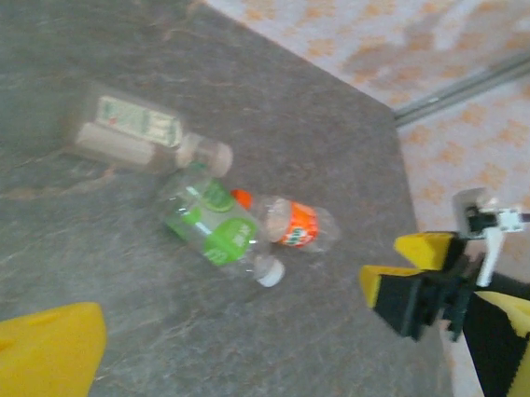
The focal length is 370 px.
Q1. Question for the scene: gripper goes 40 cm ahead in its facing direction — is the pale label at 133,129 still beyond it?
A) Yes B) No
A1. B

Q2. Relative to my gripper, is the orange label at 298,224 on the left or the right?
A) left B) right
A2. B

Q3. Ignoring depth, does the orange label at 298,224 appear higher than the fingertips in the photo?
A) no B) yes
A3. B

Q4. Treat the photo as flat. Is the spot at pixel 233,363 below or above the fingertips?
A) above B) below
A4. B

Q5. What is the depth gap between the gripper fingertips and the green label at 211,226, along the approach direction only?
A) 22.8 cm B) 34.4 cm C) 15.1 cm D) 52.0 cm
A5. A

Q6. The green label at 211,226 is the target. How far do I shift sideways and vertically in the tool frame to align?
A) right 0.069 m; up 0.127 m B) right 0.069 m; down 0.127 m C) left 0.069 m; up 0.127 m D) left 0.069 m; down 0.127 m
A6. D

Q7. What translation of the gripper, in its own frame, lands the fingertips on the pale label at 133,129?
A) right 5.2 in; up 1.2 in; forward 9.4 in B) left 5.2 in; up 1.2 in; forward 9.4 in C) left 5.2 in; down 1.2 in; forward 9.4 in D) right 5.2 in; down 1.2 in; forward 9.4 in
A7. C

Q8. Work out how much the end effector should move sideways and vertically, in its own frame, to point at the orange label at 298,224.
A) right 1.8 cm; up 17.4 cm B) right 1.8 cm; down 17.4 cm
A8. B

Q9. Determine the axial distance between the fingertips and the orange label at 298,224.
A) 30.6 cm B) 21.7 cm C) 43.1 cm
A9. A

